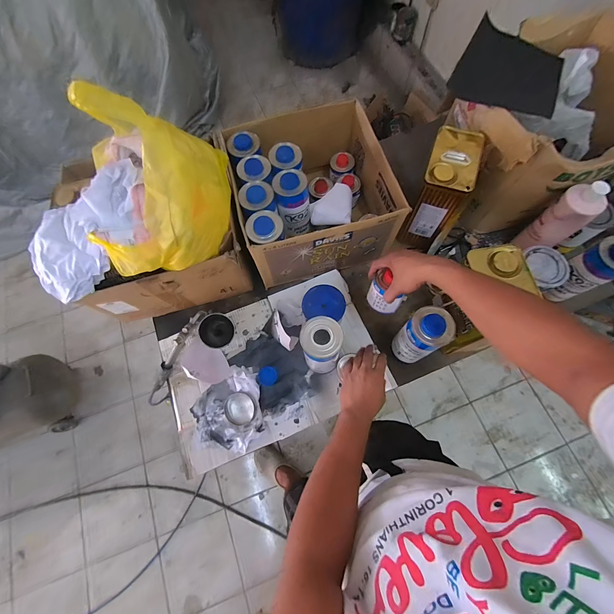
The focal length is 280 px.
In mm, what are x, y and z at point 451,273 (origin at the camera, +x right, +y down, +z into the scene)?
(225, -53, 441)

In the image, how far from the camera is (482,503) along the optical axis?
30.3 cm

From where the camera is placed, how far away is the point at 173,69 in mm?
1453

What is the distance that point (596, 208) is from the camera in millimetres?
596

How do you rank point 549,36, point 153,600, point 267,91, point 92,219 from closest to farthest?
point 92,219 → point 549,36 → point 153,600 → point 267,91

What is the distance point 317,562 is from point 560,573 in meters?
0.23

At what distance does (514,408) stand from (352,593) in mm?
1311

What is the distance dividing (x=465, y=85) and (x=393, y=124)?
75.9 centimetres

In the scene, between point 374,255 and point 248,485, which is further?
point 248,485

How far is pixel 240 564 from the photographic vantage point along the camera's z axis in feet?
3.71

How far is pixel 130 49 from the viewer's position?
1319mm

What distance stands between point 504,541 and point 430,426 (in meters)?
1.17

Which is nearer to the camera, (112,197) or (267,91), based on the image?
(112,197)

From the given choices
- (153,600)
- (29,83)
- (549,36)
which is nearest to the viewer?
(549,36)

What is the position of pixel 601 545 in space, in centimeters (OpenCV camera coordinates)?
(21.5, 17.4, 20.5)

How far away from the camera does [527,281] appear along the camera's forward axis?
1.732 ft

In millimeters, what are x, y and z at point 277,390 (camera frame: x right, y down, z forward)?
(-71, 203, 691)

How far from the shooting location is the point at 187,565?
3.724 feet

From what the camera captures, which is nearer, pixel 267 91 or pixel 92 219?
pixel 92 219

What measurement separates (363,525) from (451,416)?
1.14 meters

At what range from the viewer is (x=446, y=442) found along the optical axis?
1284 millimetres

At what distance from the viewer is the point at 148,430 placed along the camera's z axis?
129.4cm

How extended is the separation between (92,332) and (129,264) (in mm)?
1378
